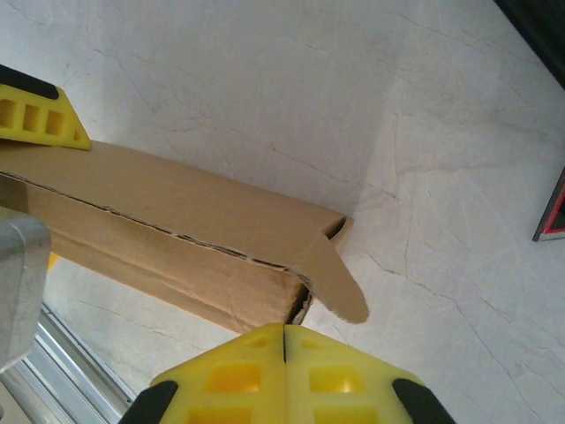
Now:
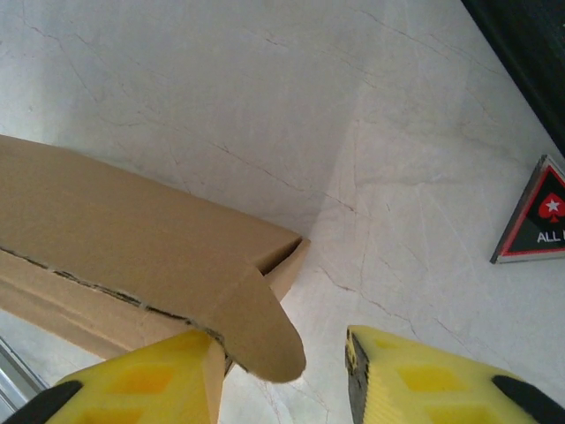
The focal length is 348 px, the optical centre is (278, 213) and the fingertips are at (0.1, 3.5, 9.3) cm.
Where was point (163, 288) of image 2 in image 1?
[260, 246]
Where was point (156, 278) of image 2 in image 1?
[252, 240]
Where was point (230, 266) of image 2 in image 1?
[304, 232]
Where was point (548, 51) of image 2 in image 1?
out of view
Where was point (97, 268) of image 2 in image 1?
[206, 233]
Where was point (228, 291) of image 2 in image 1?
[307, 249]
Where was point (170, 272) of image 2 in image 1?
[261, 236]
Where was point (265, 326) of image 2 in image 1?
[337, 277]
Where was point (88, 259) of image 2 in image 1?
[197, 227]
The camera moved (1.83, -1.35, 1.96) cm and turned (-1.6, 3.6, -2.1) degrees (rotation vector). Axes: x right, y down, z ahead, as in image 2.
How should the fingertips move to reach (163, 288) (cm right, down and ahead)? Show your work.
Same point in image 1: (260, 246)
Lens distortion: small
Without the rotation = (260, 246) rotated by (1.6, -3.6, 2.1) degrees = (237, 235)
Shift in x = 237 - 163 = 74 px
Pixels from centre = 237 - 278 = -41 px
Depth = (focal length · move right - pixels from centre · move ahead) / shift = (348 · 1.83 - (-41) · 1.96) / 74 = (636.84 - (-80.36)) / 74 = 717.2 / 74 = 9.7 cm
Right of the camera = (x - centre x) · depth / focal length = (163 - 278) · 9.7 / 348 = -3.2 cm
Down from the camera = (y - centre y) · depth / focal length = (288 - 213) · 9.7 / 348 = 2.1 cm
Offset = (right, down, depth) - fingertips = (-3.2, 2.1, 9.7) - (0.1, 3.5, 9.3) = (-3.3, -1.4, 0.4) cm
If I closed now, would that point be between the fingertips? maybe
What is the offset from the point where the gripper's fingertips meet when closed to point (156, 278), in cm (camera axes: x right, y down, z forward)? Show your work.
Same point in image 1: (252, 240)
Lens distortion: small
Without the rotation = (252, 240) rotated by (1.6, -3.6, 2.1) degrees = (229, 229)
Shift in x = 229 - 156 = 73 px
Pixels from centre = 229 - 278 = -49 px
Depth = (focal length · move right - pixels from centre · move ahead) / shift = (348 · 1.83 - (-49) · 1.96) / 73 = (636.84 - (-96.04)) / 73 = 732.88 / 73 = 10.0 cm
Right of the camera = (x - centre x) · depth / focal length = (156 - 278) · 10.0 / 348 = -3.5 cm
Down from the camera = (y - centre y) · depth / focal length = (278 - 213) · 10.0 / 348 = 1.9 cm
Offset = (right, down, depth) - fingertips = (-3.5, 1.9, 10.0) - (0.1, 3.5, 9.3) = (-3.6, -1.6, 0.7) cm
If I closed now, would that point be between the fingertips? maybe
